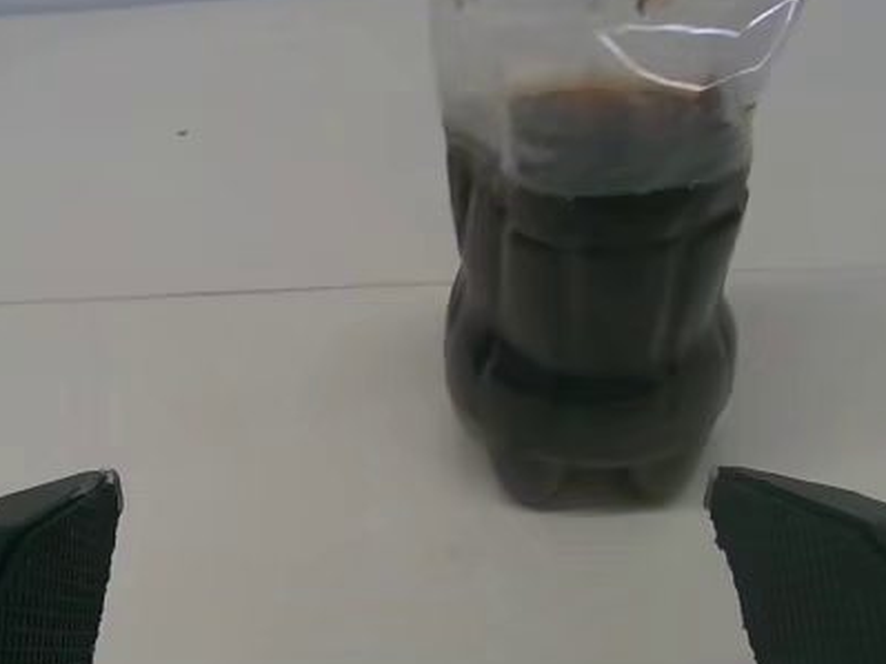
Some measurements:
For the shortest reach from an image edge to the drink at <589, 312>, should the arm enter from the left or right edge?
Right.

On which side should I place a label so it sits over the drink at <589, 312>, right or left?
Right.

